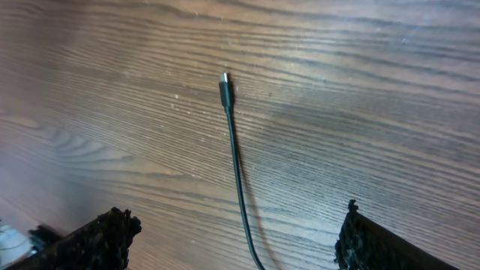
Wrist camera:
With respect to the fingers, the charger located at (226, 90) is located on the left.
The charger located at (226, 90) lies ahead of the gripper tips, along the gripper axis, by 12.5 centimeters.
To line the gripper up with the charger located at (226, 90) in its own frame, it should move 1.0 centimeters left and 2.0 centimeters up.
